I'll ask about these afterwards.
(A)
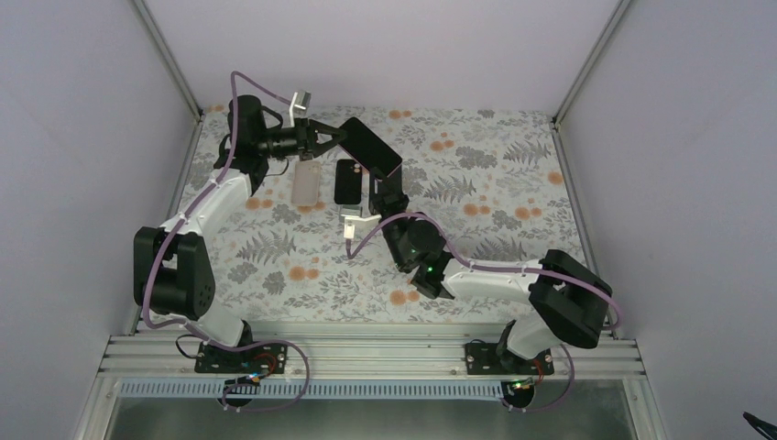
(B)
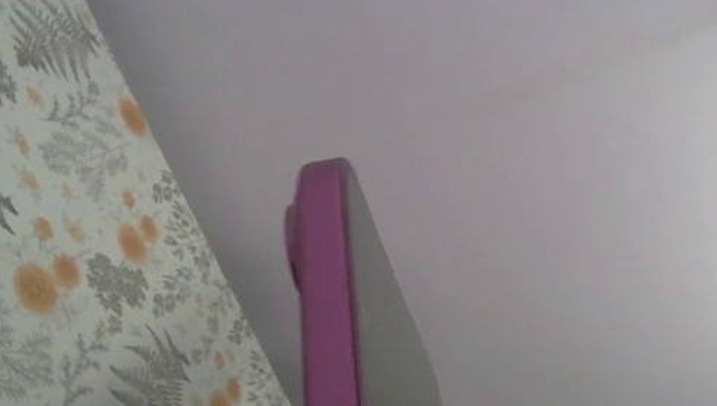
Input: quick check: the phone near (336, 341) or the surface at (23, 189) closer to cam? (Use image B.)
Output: The phone near (336, 341)
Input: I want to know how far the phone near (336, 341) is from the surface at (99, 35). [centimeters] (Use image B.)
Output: Approx. 73.3 centimeters
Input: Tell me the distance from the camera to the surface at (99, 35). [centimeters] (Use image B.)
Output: Approx. 71.9 centimeters
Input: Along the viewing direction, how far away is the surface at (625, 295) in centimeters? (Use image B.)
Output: Approx. 78.2 centimeters
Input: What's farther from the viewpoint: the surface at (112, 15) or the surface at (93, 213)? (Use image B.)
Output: The surface at (112, 15)
